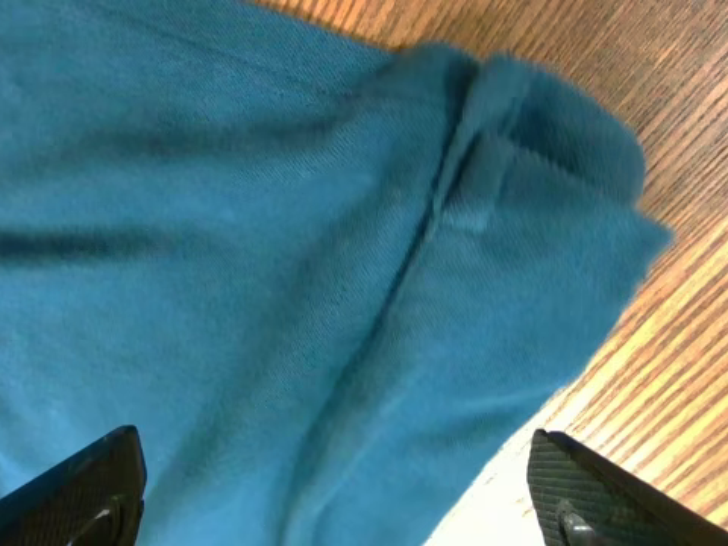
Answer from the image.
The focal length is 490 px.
Seen from the camera, the surface at x=131, y=291 lies at a depth of 189 mm.
Between the surface at x=710, y=275 and the surface at x=144, y=267, the distance is 187 mm.
As far as I can tell, the surface at x=14, y=313 is 204 mm from the camera.
The surface at x=608, y=65 sits 134 mm from the camera.
The distance between the lens and the surface at x=710, y=275 is 144 mm.
The depth of the surface at x=144, y=267 is 184 mm.
Looking at the surface at x=149, y=243 and the surface at x=413, y=282, what sits nearer the lens is the surface at x=413, y=282.
The straight-line distance between the surface at x=608, y=65 and the surface at x=149, y=243 is 159 mm.
